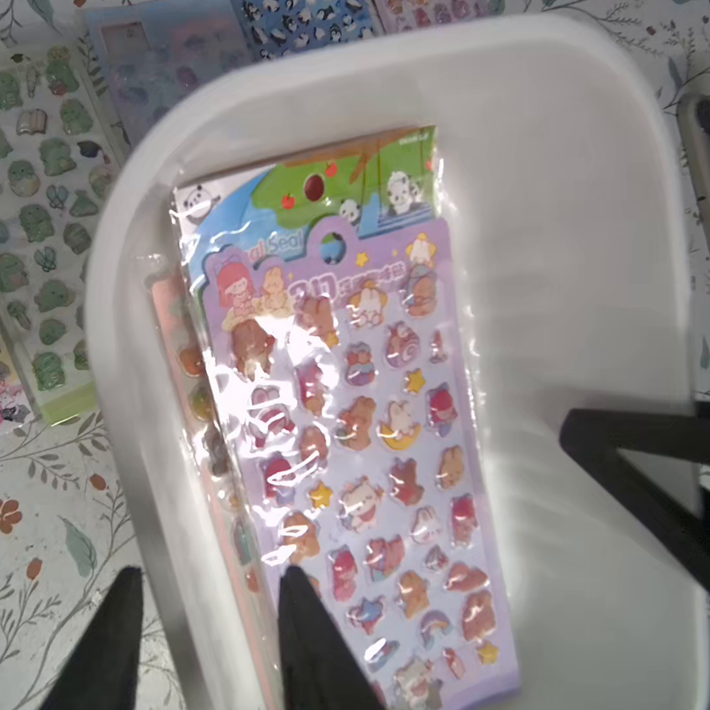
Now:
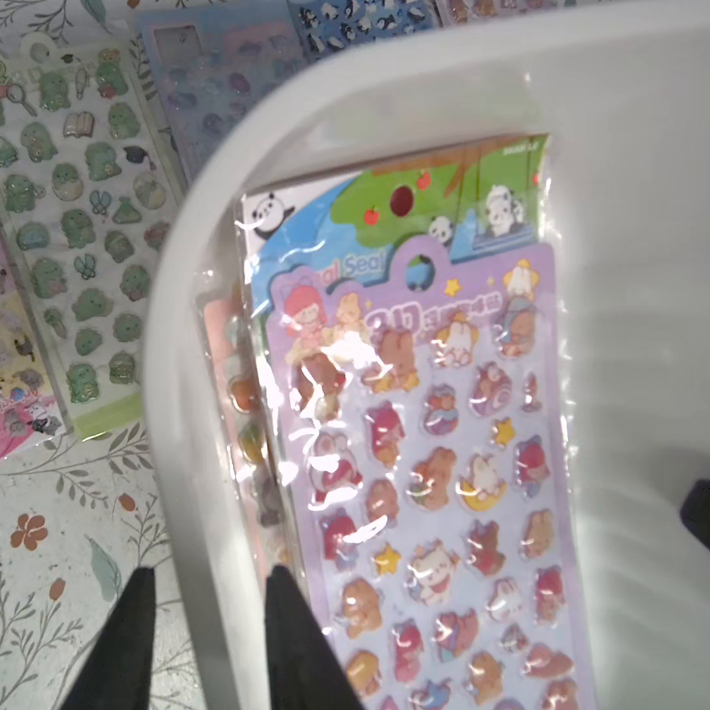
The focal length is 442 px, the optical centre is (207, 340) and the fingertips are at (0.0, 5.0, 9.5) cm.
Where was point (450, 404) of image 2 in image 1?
[366, 359]
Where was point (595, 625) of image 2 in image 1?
[505, 545]
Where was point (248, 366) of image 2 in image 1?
[193, 335]
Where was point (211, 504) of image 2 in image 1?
[165, 461]
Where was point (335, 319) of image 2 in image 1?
[262, 290]
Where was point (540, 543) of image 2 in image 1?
[452, 475]
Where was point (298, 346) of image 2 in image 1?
[231, 315]
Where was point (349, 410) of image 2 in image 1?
[279, 368]
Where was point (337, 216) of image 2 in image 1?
[258, 202]
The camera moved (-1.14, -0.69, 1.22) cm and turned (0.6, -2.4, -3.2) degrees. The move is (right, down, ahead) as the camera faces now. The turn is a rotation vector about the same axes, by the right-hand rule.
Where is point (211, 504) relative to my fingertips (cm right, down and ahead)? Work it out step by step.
In image 1: (165, 461)
Lens distortion: small
Without the rotation = (165, 461) rotated by (-0.6, 2.4, 3.2) degrees = (177, 464)
Parallax in y = 464 − 504 = -40 px
Pixels from centre = 464 − 340 = 124 px
Depth = (focal length × move down − pixels from centre × move ahead) ÷ parallax = (442 × (-0.69) − 124 × 1.22) ÷ (-40) = (-304.98 − 151.28) ÷ (-40) = -456.26 ÷ (-40) = 11.4 cm
Right of the camera ≈ 0.1 cm
Down from the camera ≈ 4.0 cm
From the fingertips = (right, down, depth) − fingertips = (0.1, 4.0, 11.4) − (0.0, 5.0, 9.5) = (0.1, -1.0, 1.9) cm
Between the fingers? no
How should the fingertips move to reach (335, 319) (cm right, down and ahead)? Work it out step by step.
In image 1: (262, 290)
Lens distortion: small
Without the rotation = (262, 290) rotated by (-0.6, 2.4, 3.2) degrees = (283, 298)
Parallax in x = 283 − 335 = -52 px
Pixels from centre = 283 − 207 = 76 px
Depth = (focal length × move right − pixels from centre × move ahead) ÷ parallax = (442 × (-1.14) − 76 × 1.22) ÷ (-52) = (-503.88 − 92.72) ÷ (-52) = -596.6 ÷ (-52) = 11.5 cm
Right of the camera = (x − centre x) × depth ÷ focal length = (335 − 207) × 11.5 ÷ 442 = 3.3 cm
Down from the camera = (y − centre y) × depth ÷ focal length = (319 − 340) × 11.5 ÷ 442 = -0.5 cm
From the fingertips = (right, down, depth) − fingertips = (3.3, -0.5, 11.5) − (0.0, 5.0, 9.5) = (3.3, -5.5, 2.0) cm
Between the fingers? no
